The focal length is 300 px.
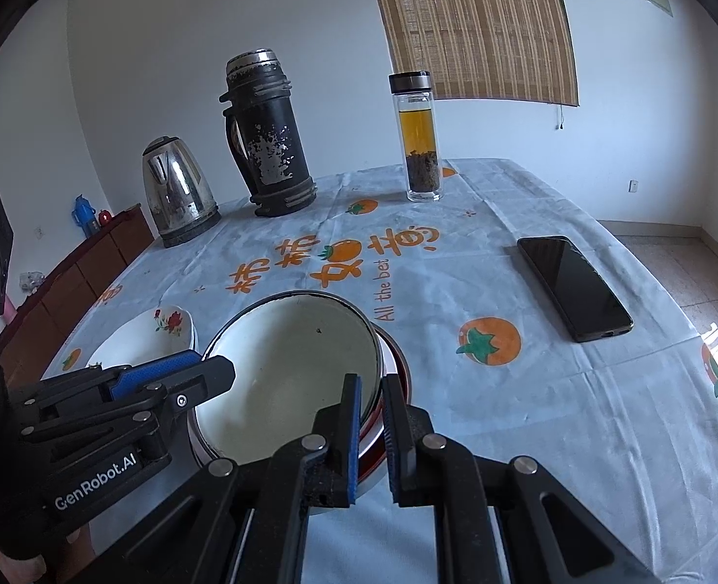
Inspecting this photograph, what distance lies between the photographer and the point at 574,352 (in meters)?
0.191

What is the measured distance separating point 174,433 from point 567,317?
0.353 meters

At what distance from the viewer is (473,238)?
1.151 ft

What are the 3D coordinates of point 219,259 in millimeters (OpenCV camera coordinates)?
(-229, -55, 452)

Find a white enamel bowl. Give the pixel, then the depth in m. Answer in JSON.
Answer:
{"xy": [293, 360], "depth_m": 0.173}

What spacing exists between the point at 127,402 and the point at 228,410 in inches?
3.08

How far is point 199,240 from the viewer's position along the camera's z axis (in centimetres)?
56.0

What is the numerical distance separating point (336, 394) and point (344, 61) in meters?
1.793

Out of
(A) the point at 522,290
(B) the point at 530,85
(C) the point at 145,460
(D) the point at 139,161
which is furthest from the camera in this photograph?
(D) the point at 139,161

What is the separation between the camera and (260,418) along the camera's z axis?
0.157m

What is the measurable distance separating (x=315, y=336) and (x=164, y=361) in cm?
8.9

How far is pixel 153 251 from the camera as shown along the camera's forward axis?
0.603m

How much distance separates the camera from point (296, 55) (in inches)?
51.21

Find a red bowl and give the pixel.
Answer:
(401, 374)

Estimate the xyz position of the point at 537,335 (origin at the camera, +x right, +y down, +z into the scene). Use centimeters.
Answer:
(14.8, 3.5, 21.4)

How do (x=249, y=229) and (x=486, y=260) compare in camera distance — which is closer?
(x=486, y=260)

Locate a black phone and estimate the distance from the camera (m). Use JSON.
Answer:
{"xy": [574, 286], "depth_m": 0.240}

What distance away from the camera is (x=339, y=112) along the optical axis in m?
1.518

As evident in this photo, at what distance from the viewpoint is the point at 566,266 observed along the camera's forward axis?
0.263 metres

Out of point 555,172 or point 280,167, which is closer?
point 280,167
